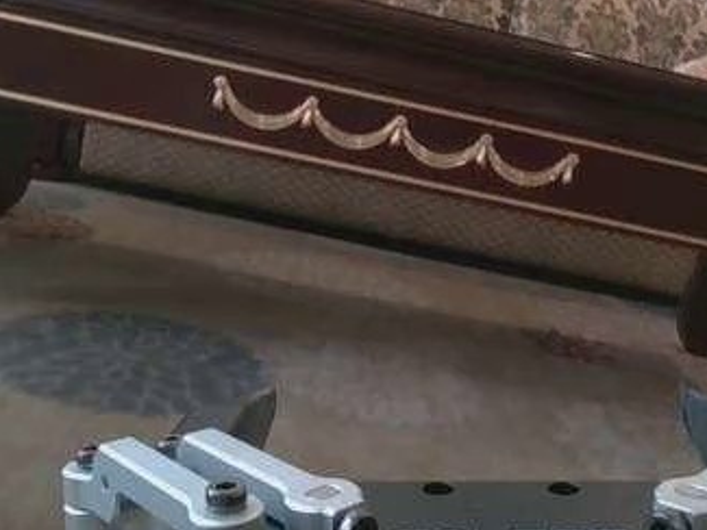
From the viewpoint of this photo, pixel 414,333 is 1.53 m away.
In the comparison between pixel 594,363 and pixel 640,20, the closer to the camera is pixel 594,363.
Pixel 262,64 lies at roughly 1.02 m from the camera.
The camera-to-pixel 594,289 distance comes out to 2.25 m.
